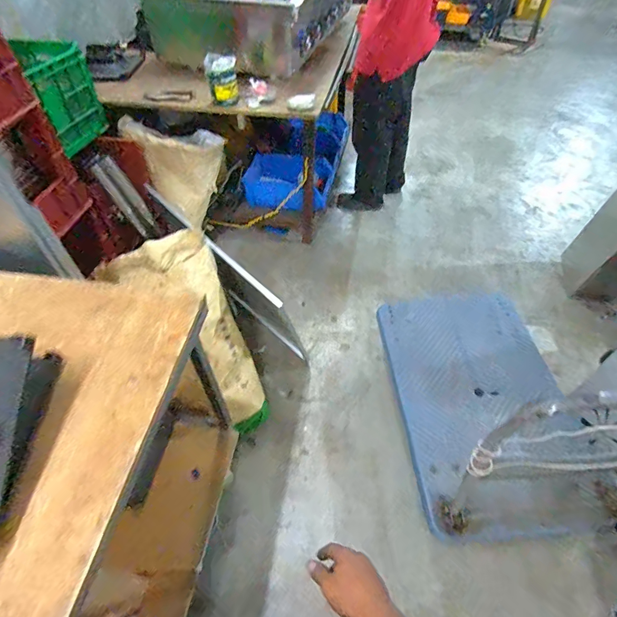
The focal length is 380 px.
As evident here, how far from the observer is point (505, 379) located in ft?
4.646

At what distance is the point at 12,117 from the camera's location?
3.473 feet

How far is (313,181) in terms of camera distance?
2068 mm

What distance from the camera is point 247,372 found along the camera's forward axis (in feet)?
4.762

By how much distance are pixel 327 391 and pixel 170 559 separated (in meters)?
0.813

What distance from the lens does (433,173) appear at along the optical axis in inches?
106.23

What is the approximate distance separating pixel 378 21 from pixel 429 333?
1.398 m

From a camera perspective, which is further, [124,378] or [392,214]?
[392,214]

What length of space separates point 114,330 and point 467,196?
241.8cm

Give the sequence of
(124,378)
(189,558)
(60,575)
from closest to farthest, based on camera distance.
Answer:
(60,575) < (124,378) < (189,558)

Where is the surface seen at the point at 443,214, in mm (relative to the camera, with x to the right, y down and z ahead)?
(861, -602, 2456)

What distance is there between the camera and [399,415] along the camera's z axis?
60.16 inches

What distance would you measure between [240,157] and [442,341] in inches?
54.54

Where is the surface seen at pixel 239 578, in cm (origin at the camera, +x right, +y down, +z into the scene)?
(-22.3, 86.8, 123.5)

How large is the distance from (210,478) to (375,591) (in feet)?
2.667

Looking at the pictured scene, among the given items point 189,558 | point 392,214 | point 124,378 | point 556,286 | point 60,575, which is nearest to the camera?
point 60,575

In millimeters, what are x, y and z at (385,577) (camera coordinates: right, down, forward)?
(249, 867, 1238)

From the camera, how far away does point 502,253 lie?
2.192 metres

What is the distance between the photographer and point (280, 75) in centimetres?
167.8

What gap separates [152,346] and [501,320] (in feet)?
4.550

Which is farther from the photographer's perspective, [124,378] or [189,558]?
[189,558]

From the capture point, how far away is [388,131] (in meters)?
2.229

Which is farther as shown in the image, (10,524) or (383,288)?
(383,288)
